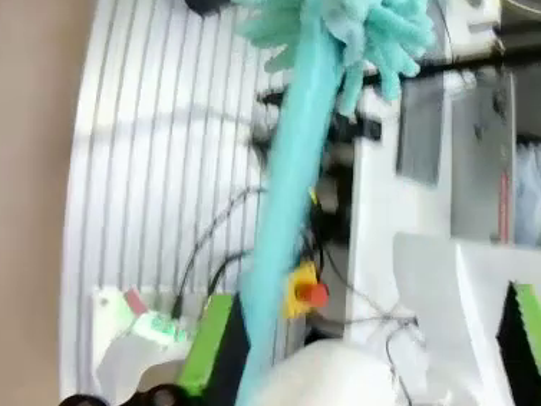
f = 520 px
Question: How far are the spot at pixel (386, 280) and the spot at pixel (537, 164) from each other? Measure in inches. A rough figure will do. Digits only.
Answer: 37

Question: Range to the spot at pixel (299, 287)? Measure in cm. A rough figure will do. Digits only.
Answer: 86

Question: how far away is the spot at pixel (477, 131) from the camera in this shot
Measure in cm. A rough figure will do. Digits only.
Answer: 100

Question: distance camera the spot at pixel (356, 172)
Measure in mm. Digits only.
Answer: 904

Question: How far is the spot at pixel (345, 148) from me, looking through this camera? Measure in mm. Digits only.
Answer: 921

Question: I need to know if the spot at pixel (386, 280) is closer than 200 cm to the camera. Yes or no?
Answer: yes

